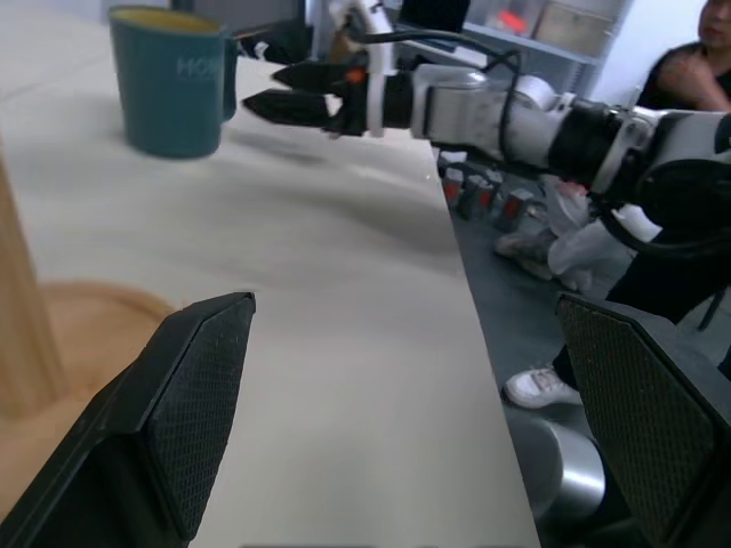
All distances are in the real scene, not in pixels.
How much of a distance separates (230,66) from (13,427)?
299 millimetres

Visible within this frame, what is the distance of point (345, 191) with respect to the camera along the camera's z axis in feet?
1.26

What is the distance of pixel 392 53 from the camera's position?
368 mm

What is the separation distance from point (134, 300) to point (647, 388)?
0.22 meters

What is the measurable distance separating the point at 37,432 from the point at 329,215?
234mm

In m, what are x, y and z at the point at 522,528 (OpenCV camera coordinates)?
(0.066, 0.107, 0.188)

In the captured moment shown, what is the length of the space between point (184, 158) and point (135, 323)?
0.20 metres

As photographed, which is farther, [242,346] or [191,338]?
[242,346]

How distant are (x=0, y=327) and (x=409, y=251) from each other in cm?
24.8

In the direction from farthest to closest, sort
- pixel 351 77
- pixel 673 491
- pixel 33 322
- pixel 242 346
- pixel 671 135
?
pixel 351 77 > pixel 671 135 > pixel 33 322 > pixel 242 346 > pixel 673 491

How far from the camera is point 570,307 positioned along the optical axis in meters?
0.10

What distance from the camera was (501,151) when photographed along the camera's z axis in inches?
14.01

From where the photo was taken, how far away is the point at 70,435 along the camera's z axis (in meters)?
0.06

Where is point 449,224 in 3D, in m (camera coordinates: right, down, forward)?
(0.070, -0.043, 0.376)

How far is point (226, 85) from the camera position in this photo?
0.37 m

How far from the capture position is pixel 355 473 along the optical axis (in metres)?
0.19

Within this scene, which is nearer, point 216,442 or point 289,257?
point 216,442

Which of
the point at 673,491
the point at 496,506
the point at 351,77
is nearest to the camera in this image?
the point at 673,491

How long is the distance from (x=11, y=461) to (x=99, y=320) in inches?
2.64

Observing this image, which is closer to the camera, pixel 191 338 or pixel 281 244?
pixel 191 338

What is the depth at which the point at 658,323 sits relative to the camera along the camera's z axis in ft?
0.25

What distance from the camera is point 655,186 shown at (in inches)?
11.40

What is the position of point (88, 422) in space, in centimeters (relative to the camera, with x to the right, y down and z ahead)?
(-3.7, 2.0, 5.9)
